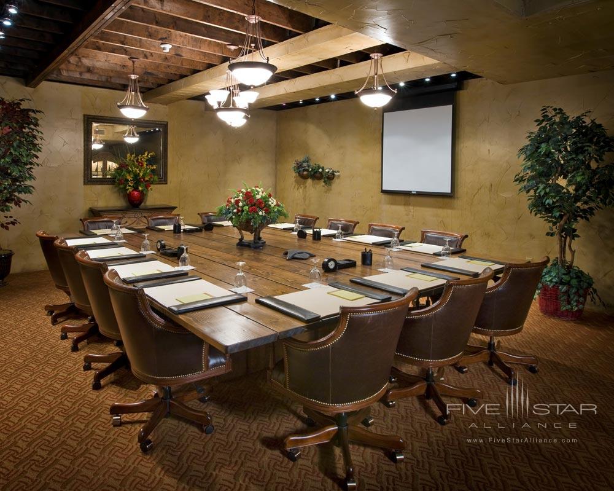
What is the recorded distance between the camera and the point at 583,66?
4.11 metres

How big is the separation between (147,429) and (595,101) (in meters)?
5.08

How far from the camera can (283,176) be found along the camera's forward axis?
8.63 m

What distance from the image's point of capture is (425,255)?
373cm

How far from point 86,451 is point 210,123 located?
6.48 meters

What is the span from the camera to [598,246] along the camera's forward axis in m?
4.80

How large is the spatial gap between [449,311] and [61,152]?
20.7 ft

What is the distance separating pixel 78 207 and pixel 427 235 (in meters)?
5.24

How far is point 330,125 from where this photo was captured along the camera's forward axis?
7547 mm

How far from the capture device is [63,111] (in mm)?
6559

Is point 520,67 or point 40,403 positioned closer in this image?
point 40,403

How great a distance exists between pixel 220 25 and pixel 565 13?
2.85 meters

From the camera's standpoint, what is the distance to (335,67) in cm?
561

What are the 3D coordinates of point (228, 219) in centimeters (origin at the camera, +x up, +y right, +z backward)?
(23, -68, -394)

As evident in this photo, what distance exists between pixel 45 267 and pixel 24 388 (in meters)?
4.30

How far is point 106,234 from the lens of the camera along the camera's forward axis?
4617 mm

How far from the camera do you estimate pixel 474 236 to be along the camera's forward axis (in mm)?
5824

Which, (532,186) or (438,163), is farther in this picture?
(438,163)

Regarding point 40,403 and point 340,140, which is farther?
point 340,140

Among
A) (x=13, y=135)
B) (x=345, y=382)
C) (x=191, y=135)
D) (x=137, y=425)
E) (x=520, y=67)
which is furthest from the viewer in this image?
(x=191, y=135)

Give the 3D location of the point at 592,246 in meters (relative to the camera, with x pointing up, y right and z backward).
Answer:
(-0.01, 3.07, -4.85)

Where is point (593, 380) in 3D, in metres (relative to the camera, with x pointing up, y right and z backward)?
(-0.96, 2.04, -3.21)

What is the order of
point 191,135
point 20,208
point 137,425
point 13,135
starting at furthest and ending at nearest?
point 191,135, point 20,208, point 13,135, point 137,425
